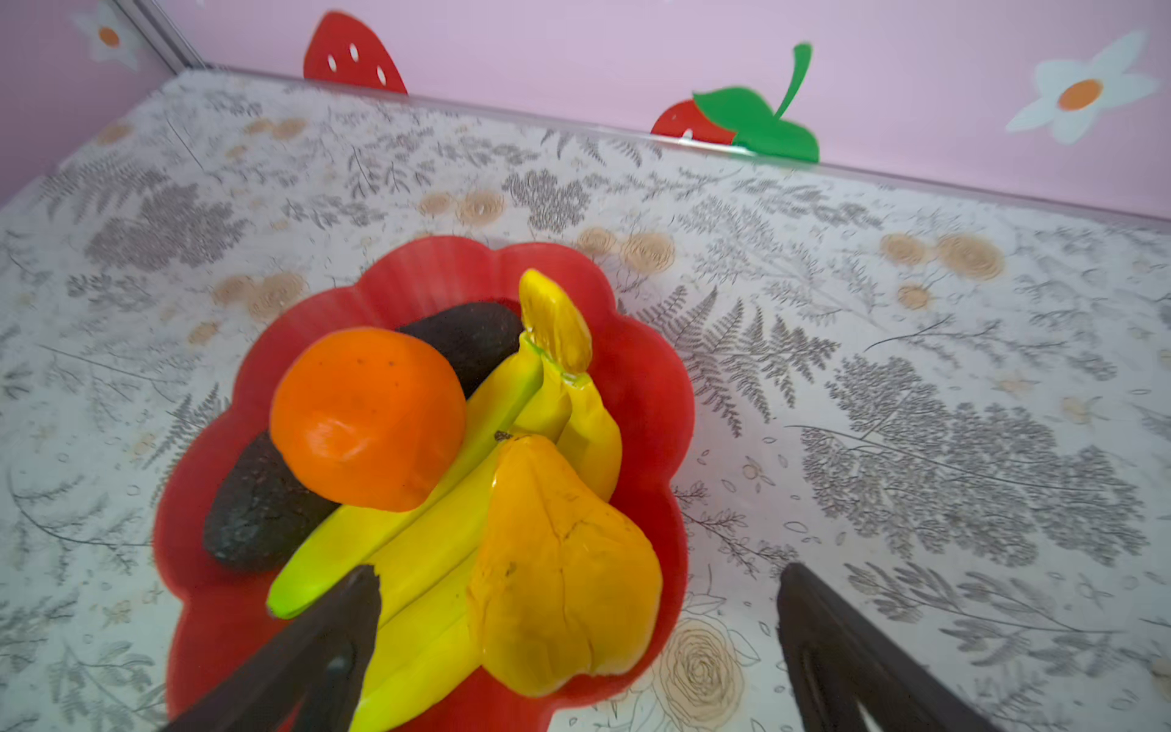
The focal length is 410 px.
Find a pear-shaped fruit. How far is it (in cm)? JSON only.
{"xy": [567, 575], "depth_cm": 12.8}
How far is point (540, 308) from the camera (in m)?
0.152
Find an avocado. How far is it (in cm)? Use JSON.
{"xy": [266, 514], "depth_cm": 18.1}
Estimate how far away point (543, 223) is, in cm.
33.1
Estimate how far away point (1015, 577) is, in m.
0.191
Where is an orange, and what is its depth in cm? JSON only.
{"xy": [368, 402], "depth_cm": 15.3}
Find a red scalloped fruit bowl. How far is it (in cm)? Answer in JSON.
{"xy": [441, 272], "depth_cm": 26.0}
